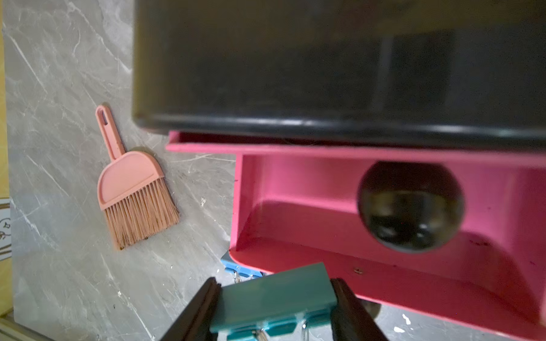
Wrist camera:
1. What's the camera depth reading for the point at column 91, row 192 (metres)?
0.325 m
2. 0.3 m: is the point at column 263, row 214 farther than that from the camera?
nope
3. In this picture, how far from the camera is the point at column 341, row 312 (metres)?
0.077 m
